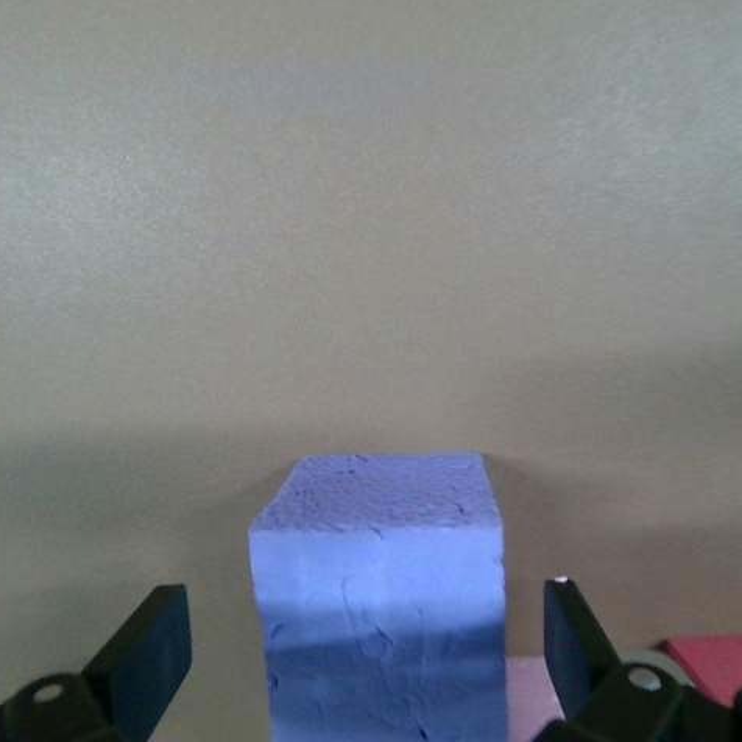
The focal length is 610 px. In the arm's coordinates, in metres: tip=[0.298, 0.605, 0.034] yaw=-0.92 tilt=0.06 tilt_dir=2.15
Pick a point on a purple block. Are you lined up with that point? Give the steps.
Purple block: at (376, 551)
Going straight down, the gripper lands at: (369, 589)
Error right in the image: about 0.004 m
Error up in the image: about 0.021 m
Image right, in the arm's axes = (cos(yaw), sin(yaw)) = (cos(-0.92), sin(-0.92)) = (0.606, -0.796)
Image up, in the arm's axes = (-sin(yaw), cos(yaw)) = (0.796, 0.606)
Move = error right * image right + error up * image up = 0.004 * (0.606, -0.796) + 0.021 * (0.796, 0.606) = (0.019, 0.010) m
New position = tip + move = (0.298, 0.605) + (0.019, 0.010) = (0.317, 0.615) m
Distance to move = sqrt(0.019^2 + 0.010^2) = 0.021 m
Lined up (within 0.02 m)? 0.021 >= 0.02, so no
